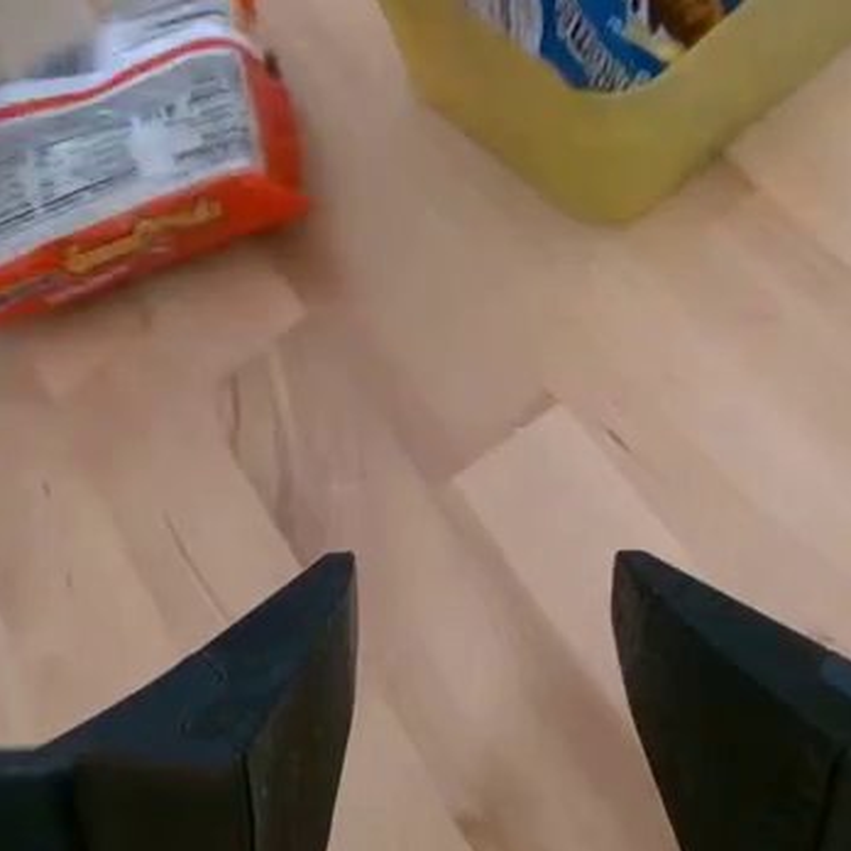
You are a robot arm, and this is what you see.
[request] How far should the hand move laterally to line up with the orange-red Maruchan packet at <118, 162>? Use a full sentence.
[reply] The horizontal offset in the image from the tool tip to the orange-red Maruchan packet at <118, 162> is 0.110 m to the left.
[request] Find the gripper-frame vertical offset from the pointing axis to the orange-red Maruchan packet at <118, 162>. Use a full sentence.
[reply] For the arm to point straight at the orange-red Maruchan packet at <118, 162>, its up/down shift in the gripper's frame is 0.052 m up.
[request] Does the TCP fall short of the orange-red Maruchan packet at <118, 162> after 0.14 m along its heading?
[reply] Yep
